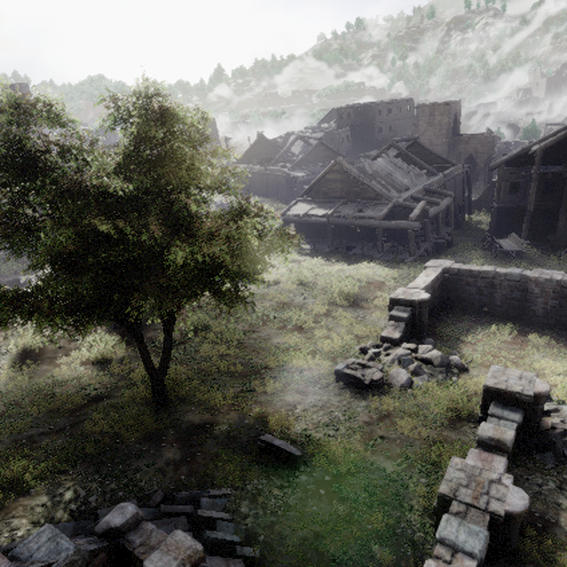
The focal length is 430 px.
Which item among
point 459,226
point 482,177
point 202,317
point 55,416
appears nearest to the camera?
point 55,416

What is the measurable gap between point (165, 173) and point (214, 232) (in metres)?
2.74

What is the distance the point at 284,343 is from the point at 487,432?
10011 millimetres

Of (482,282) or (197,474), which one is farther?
(482,282)

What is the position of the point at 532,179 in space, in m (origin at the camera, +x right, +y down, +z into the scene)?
(18.61, -7.62, 32.52)

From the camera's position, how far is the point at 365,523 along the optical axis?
32.3 feet

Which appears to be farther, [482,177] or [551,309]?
[482,177]

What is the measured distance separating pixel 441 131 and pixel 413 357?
51.8 m

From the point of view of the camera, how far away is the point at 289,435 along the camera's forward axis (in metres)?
12.8

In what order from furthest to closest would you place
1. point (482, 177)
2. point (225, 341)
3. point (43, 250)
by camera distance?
point (482, 177) > point (225, 341) > point (43, 250)

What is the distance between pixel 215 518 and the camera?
31.0 ft

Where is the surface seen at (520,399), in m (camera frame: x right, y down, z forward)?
(6.76, 3.32, 12.01)

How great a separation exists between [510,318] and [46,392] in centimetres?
2107

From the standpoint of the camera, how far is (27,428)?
13.3m

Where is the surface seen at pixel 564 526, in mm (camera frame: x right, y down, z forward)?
(6577, 5684, 9660)

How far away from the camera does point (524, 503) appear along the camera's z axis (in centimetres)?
851

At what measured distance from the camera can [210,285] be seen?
12.4 m

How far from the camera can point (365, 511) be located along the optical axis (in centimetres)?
1017

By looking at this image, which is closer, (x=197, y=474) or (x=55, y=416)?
(x=197, y=474)

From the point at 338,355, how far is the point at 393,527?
8.43m

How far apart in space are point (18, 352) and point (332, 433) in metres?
13.4

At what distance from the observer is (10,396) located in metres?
14.9

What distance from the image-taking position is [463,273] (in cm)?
2213
